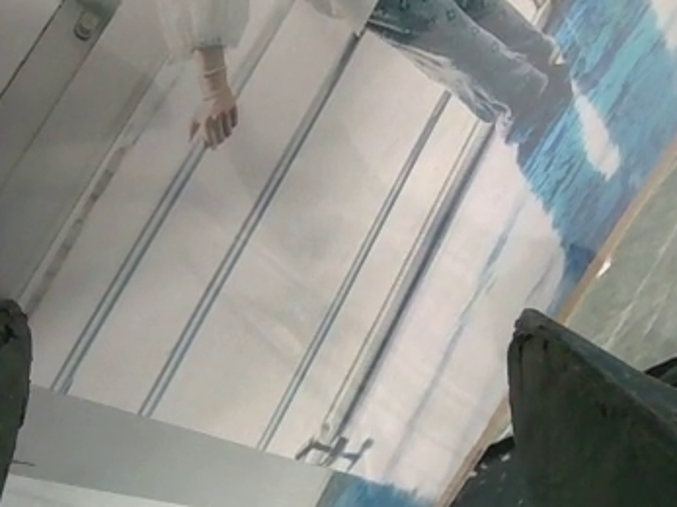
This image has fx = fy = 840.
Which of these two is further from the camera: pixel (529,443), pixel (242,119)?
Pixel (242,119)
distance camera pixel (617,394)
Round it.
10 cm
From this vantage point, how far off is pixel (395,422)? Round it.
26 cm
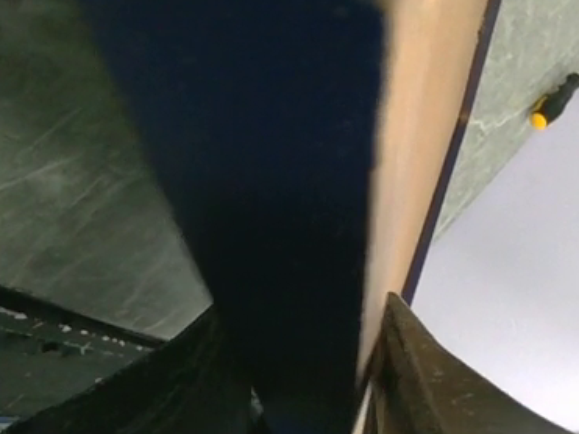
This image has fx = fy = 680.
Which of these two is further from the camera: pixel (33,239), pixel (7,50)?
Pixel (33,239)
distance camera pixel (2,387)
Round it.
34 cm
From this vantage point, how far off is pixel (359,250)? Round it.
7 cm
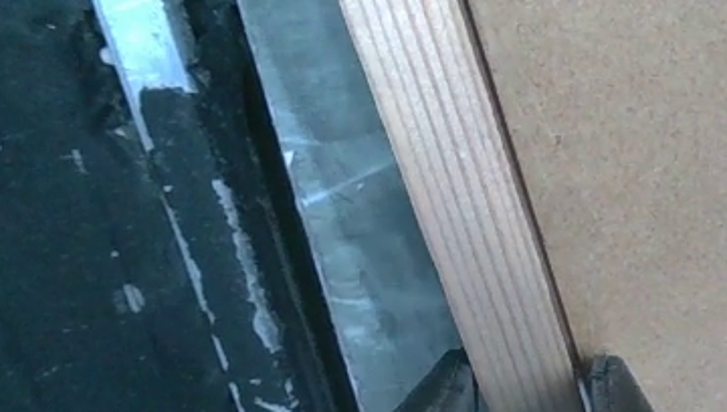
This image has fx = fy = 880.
Which of these two is further from the camera: pixel (449,108), pixel (209,332)?
Pixel (209,332)
distance camera pixel (503,314)
Round it.
14 cm
From this vantage point, how far off is pixel (671,374)? Round it.
15 cm
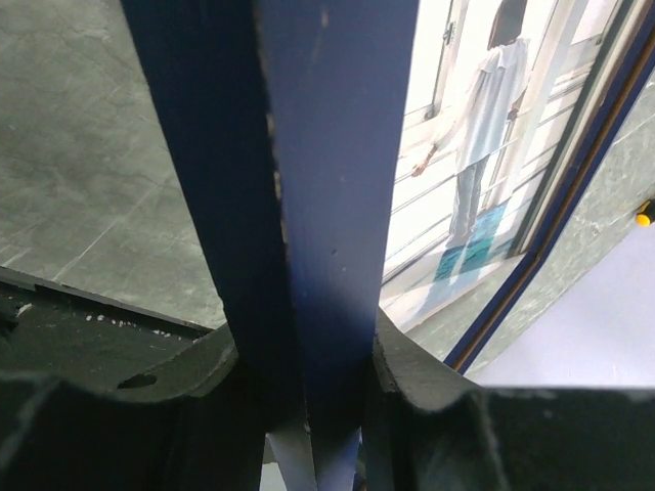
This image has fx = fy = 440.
Which of these two is further from the camera: pixel (628,172), pixel (46,206)?
Pixel (628,172)
distance camera pixel (585,161)
Round it.
37 cm
From this vantage point, how far off is pixel (397,344)? Round it.
10 cm
